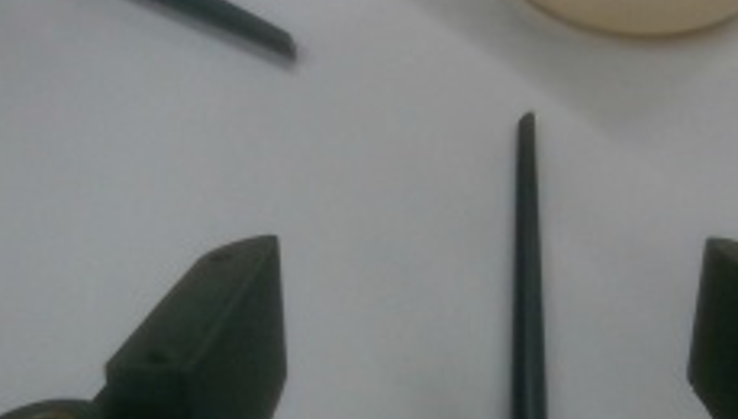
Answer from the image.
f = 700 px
[request] In the actual world, point 642,69 is how far from point 465,56? Roughly is fine. Write numbers in words.
[reply] Six centimetres
[request] Can you tell how far point 723,20 is from the camera? Roughly is fine. Write numbers in words.
[reply] Twenty-three centimetres
[request] what depth is point 642,69 at
Roughly is fine. Write numbers in words.
[reply] Twenty-two centimetres
[request] Between point 465,56 and point 169,233, which is at greater depth?
[reply] Point 465,56
[request] In terms of distance to the camera, which is greater: point 555,256 or point 185,140?
[reply] Point 185,140
